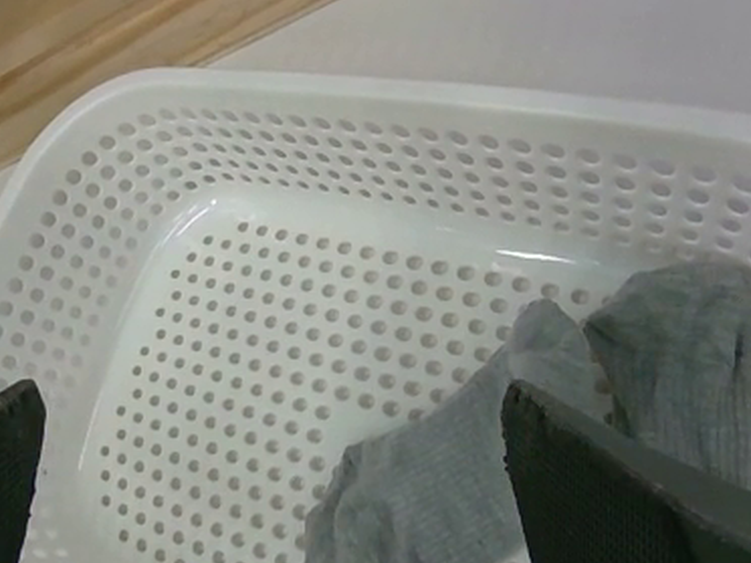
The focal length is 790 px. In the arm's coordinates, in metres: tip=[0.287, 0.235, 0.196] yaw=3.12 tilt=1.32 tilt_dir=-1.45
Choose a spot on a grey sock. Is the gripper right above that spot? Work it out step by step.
Grey sock: pixel (414, 517)
Going straight down, the gripper lands at: (486, 508)
Error right in the image ≈ -0.026 m
Error up in the image ≈ -0.002 m
Image right, in the arm's axes = (cos(yaw), sin(yaw)) = (cos(3.12), sin(3.12)) = (-1.000, 0.022)
Image up, in the arm's axes = (-sin(yaw), cos(yaw)) = (-0.022, -1.000)
Move = error right × image right + error up × image up = -0.026 × (-1.000, 0.022) + (-0.002) × (-0.022, -1.000) = (0.026, 0.001) m
New position = tip + move = (0.287, 0.235) + (0.026, 0.001) = (0.313, 0.236) m
Length of the move = √(0.026² + 0.001²) = 0.026 m
Lined up (within 0.02 m)? 0.026 ≥ 0.02, so no
